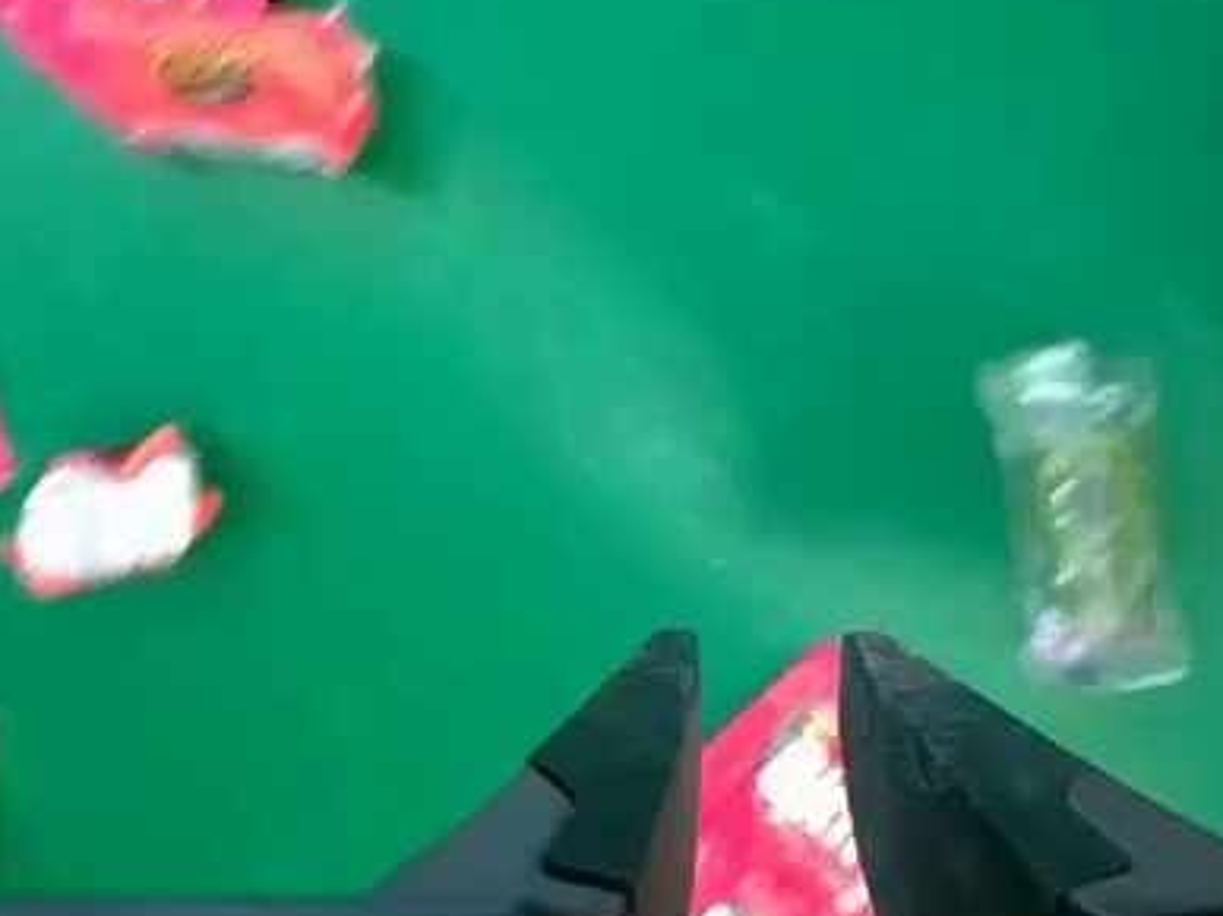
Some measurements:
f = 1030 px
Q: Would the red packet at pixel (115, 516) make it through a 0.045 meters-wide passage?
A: yep
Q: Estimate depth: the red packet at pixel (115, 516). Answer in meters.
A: 0.263 meters
